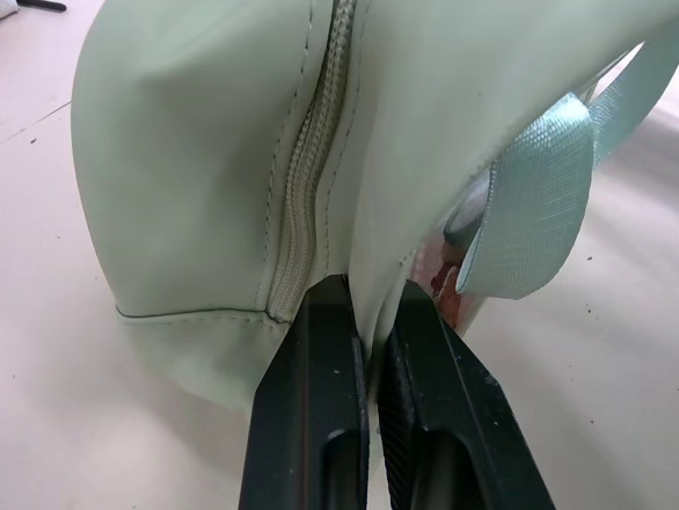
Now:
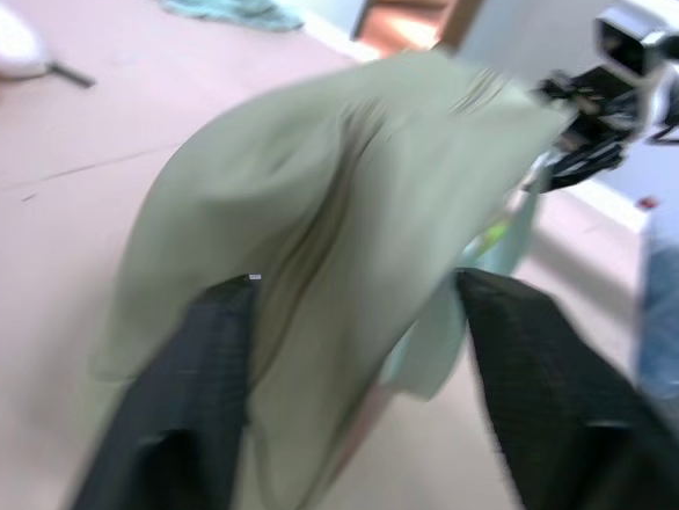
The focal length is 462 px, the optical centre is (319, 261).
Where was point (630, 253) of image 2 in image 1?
out of view
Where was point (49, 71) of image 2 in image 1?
[19, 5]
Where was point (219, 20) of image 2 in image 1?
out of view
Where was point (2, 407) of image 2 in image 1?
[60, 344]
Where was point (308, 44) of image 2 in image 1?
out of view
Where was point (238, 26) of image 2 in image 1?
out of view
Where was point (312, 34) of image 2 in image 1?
out of view
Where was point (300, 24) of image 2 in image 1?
out of view
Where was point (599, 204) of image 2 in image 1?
out of view
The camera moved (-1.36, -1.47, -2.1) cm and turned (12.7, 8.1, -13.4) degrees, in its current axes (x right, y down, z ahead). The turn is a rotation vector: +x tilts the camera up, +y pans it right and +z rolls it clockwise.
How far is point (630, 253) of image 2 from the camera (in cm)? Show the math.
Same point in image 1: out of view, so can't triangulate
Estimated depth ≈ 54.9 cm
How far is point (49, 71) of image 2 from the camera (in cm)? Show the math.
Same point in image 1: (19, 5)
Lens distortion: small
With the camera's turn undone = (19, 5) rotated by (-12.7, -8.1, 13.4) degrees = (16, 42)
Shift in x = 16 - 49 = -33 px
Pixels from centre = 16 - 319 = -303 px
Depth = (focal length × move right - pixels from centre × move ahead) / shift = (462 × (-1.36) - (-303) × (-2.1)) / (-33) = (-628.32 - 636.3) / (-33) = -1264.62 / (-33) = 38.3 cm
